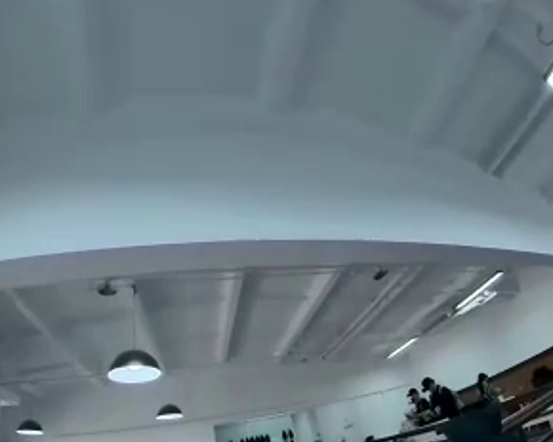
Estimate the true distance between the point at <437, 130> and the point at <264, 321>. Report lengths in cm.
420
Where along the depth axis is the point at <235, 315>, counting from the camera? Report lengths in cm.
481
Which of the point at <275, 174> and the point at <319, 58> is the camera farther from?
point at <319, 58>
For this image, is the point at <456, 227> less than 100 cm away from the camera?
Nope
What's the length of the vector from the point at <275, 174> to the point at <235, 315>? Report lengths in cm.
356
